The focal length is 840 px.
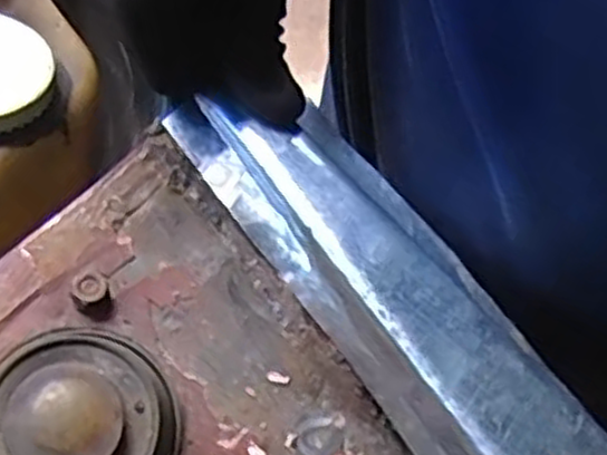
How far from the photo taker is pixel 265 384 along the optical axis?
33.5 centimetres

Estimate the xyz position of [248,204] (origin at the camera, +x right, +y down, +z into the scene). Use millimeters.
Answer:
(-24, -10, 363)

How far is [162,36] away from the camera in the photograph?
34.2cm

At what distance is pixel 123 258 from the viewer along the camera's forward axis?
1.145ft

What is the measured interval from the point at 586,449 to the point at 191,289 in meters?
0.162

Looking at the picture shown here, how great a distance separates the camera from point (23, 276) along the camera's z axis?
1.106ft

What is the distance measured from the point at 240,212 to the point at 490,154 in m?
0.109

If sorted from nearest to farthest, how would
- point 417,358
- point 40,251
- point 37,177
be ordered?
point 417,358 → point 40,251 → point 37,177

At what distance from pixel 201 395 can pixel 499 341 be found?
0.380 ft

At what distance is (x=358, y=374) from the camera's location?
0.341 metres

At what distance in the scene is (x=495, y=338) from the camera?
316mm

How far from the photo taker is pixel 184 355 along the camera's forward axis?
333 mm

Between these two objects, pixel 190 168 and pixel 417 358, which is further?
pixel 190 168

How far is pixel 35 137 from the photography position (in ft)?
1.254

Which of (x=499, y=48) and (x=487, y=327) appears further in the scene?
(x=487, y=327)

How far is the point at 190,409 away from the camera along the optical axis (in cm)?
32.3

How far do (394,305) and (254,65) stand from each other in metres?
0.125

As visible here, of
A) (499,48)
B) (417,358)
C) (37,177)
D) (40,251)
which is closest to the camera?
(499,48)

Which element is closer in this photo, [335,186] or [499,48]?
[499,48]

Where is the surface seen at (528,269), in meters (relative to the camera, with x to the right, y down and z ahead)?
(0.094, 0.018, 0.356)

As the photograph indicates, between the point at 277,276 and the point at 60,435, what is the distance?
0.114m

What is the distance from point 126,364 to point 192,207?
8.4cm

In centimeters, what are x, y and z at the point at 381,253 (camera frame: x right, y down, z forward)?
(3.0, 1.0, 33.3)
